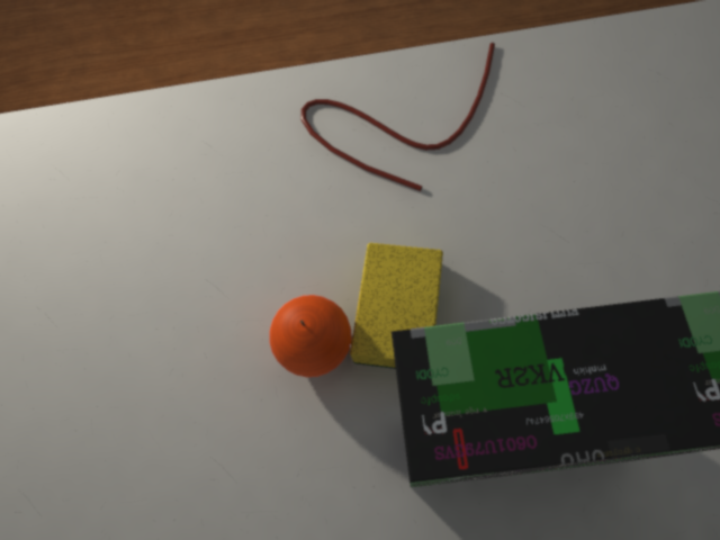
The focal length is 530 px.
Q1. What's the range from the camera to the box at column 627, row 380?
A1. About 19.4 cm.

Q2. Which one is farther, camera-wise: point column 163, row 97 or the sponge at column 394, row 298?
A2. Point column 163, row 97.

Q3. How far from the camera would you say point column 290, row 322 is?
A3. About 45.1 cm.

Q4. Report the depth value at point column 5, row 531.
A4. About 47.1 cm.

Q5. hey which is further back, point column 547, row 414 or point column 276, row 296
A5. Point column 276, row 296.

